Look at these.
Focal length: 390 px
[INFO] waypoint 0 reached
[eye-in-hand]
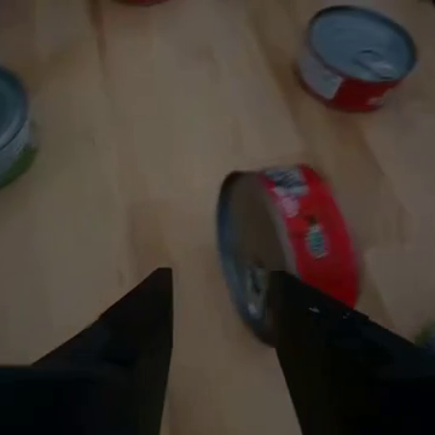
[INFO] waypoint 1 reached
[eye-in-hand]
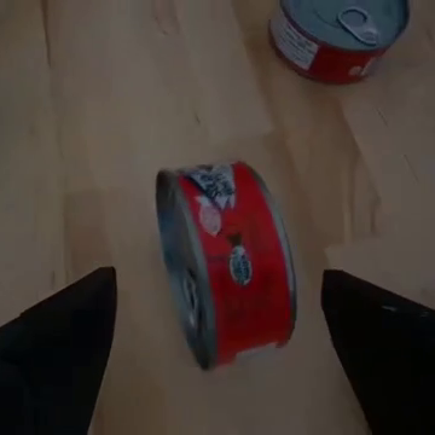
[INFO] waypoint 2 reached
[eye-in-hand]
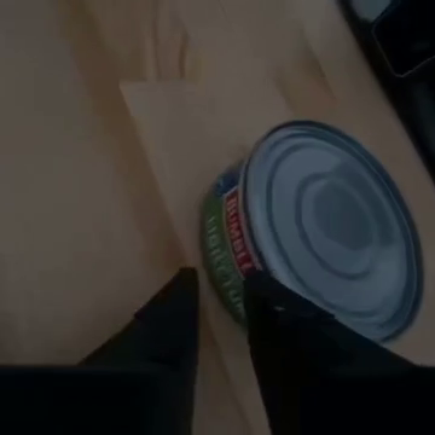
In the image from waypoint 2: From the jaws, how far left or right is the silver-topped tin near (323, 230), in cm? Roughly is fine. 4 centimetres to the right
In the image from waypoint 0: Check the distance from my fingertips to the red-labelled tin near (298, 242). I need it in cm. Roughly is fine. 5 centimetres
